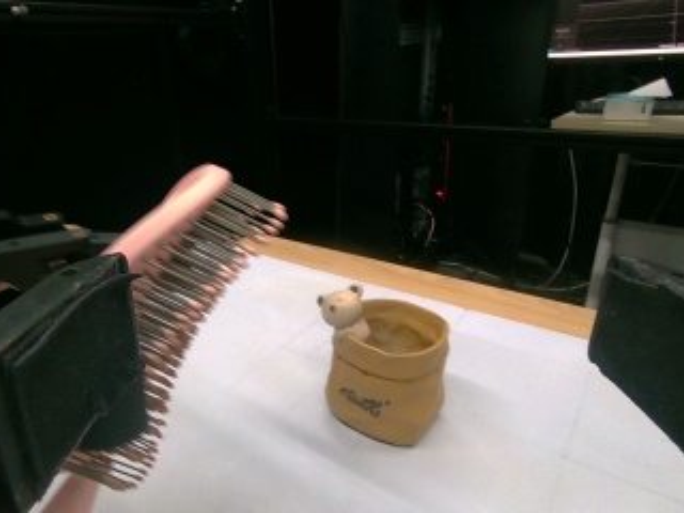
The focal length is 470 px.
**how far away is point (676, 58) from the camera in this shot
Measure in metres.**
about 1.31 m

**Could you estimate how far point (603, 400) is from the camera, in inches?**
about 14 in

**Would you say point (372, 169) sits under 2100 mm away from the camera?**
yes

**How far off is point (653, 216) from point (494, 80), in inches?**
about 27 in

